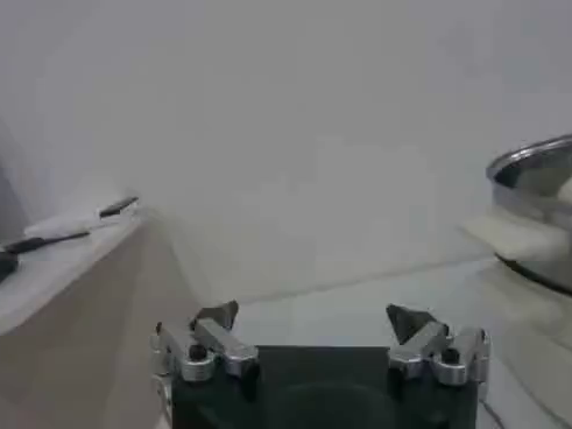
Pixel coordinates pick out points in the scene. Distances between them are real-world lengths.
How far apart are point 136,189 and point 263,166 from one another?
0.740 feet

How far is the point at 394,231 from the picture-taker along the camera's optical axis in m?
0.66

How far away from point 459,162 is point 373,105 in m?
0.17

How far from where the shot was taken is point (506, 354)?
0.42m

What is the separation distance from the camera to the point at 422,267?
2.190 feet

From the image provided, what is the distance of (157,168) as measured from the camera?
656 mm

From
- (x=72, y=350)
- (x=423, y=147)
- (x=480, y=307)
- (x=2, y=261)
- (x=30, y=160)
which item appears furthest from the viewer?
(x=72, y=350)

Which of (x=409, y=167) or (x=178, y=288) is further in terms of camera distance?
(x=178, y=288)

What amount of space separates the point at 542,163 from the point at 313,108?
32.6 centimetres

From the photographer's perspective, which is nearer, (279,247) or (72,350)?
(279,247)

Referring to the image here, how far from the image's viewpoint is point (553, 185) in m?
0.43

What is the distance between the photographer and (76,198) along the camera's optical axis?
681mm

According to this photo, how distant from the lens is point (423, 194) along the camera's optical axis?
634mm

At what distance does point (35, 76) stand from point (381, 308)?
665 millimetres

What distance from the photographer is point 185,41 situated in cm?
59.5

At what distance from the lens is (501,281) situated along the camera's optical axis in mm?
350

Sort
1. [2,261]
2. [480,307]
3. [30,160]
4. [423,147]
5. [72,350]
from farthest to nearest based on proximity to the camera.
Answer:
[72,350]
[30,160]
[423,147]
[480,307]
[2,261]

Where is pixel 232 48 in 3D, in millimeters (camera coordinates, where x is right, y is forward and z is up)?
(-82, 592, 256)

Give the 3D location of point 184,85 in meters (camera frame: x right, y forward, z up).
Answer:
(-0.161, 0.614, 0.205)

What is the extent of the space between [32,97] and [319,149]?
480mm

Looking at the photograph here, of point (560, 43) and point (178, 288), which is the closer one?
point (560, 43)

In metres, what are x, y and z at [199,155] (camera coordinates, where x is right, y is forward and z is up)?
(-0.143, 0.644, 0.098)

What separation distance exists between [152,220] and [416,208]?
1.505ft
